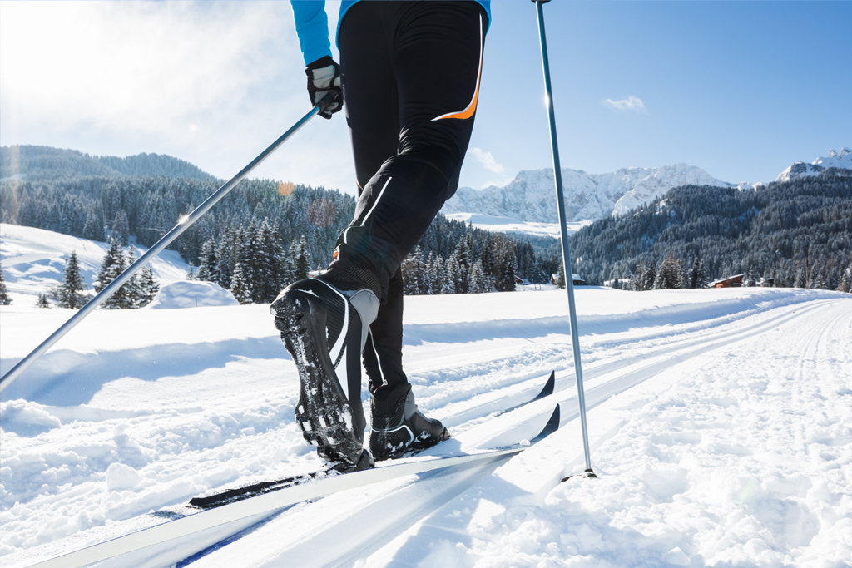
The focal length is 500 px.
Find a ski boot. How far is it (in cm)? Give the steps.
Location: (329, 362)
Edges: (320, 277), (343, 466)
Span in the image = √((343 − 320)² + (466 − 277)²) = 190 px
Physical span ≈ 25.2 cm
Distance from the camera = focal length × physical span / span in the image = 500 × 25.2 / 190 = 66.3 cm
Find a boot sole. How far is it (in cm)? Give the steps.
Location: (318, 378)
Edges: (292, 291), (340, 460)
Span in the image = √((340 − 292)² + (460 − 291)²) = 176 px
Physical span ≈ 23.3 cm
Distance from the camera = focal length × physical span / span in the image = 500 × 23.3 / 176 = 66.2 cm
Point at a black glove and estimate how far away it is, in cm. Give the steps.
Location: (324, 84)
Edges: (320, 58), (330, 116)
Span in the image = √((330 − 320)² + (116 − 58)²) = 59 px
Physical span ≈ 12.6 cm
Distance from the camera = focal length × physical span / span in the image = 500 × 12.6 / 59 = 106.8 cm
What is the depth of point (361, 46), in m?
0.909
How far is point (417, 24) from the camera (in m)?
0.776
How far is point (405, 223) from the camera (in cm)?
68.1
